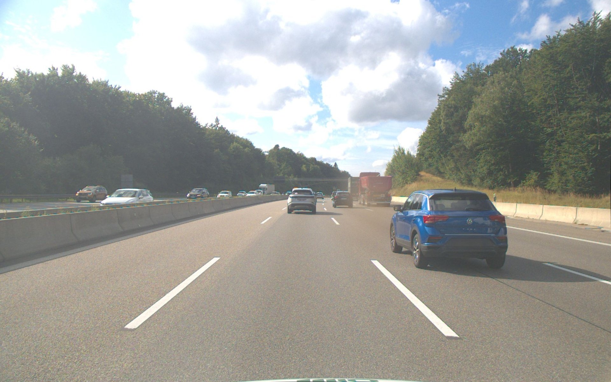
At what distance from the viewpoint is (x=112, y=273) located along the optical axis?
939 cm

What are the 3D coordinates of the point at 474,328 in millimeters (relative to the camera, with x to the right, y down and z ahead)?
(1849, 1506, 5779)

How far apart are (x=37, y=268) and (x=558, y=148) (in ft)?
207

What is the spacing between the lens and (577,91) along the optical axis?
62.6m

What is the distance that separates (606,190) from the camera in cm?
6224

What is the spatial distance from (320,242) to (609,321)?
9.86 metres

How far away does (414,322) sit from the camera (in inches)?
237

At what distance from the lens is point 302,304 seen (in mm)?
6965

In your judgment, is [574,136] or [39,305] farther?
[574,136]

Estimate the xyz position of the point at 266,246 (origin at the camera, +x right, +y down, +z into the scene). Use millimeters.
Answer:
(-1218, 1535, 14147)

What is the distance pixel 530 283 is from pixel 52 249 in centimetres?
1066

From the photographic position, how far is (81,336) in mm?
5397

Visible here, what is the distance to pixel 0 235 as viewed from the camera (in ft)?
35.2

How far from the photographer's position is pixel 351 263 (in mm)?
11057

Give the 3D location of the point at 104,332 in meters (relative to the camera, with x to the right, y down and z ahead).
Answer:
(-2.24, 1.49, 5.59)

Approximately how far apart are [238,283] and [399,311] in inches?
114

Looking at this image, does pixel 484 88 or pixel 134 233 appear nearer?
pixel 134 233

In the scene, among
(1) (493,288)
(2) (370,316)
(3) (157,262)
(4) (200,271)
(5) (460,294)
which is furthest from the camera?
(3) (157,262)

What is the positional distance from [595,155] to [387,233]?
48928 mm

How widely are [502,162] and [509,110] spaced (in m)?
7.66

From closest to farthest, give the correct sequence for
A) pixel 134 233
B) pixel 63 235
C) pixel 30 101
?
pixel 63 235
pixel 134 233
pixel 30 101

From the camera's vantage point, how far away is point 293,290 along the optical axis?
8.01m
